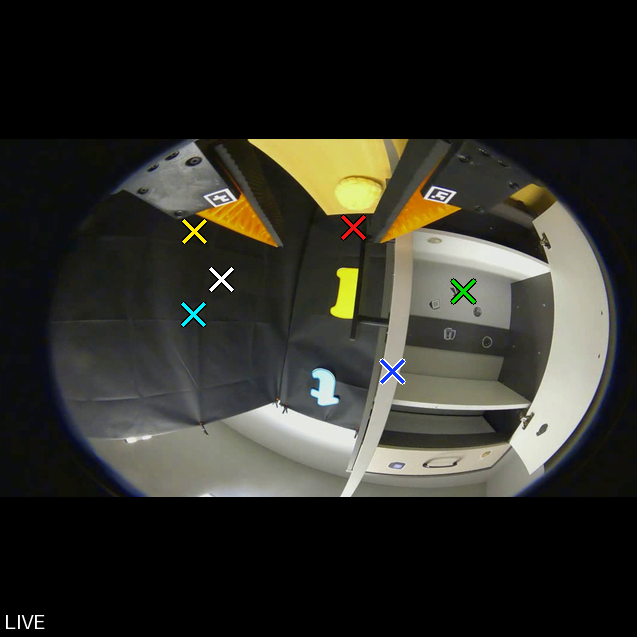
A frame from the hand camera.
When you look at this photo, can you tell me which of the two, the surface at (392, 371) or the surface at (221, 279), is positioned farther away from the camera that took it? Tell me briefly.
It would be the surface at (221, 279).
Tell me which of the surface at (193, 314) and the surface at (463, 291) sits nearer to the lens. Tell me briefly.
The closer one is the surface at (463, 291).
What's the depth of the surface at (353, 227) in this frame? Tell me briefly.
About 102.7 centimetres from the camera.
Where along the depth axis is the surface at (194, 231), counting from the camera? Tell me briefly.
60.9 centimetres.
